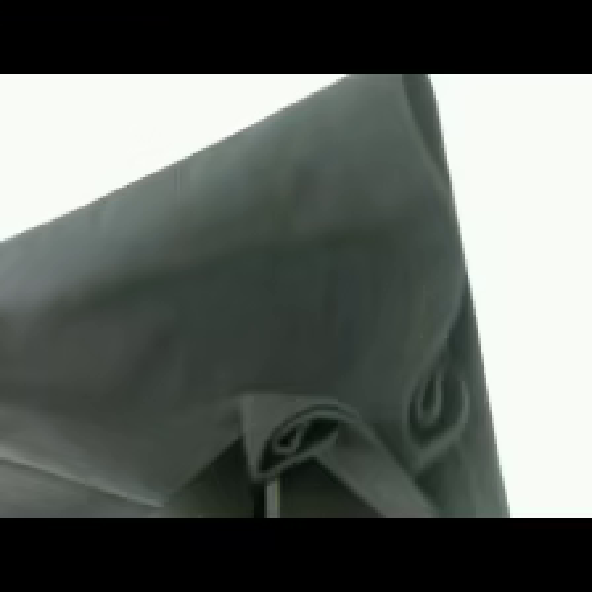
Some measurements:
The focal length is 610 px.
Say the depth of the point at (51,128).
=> about 27.5 centimetres
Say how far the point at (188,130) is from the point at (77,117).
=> about 6.6 centimetres
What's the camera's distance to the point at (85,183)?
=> about 27.1 centimetres
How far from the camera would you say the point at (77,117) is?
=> about 26.3 centimetres
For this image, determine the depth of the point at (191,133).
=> about 22.6 centimetres
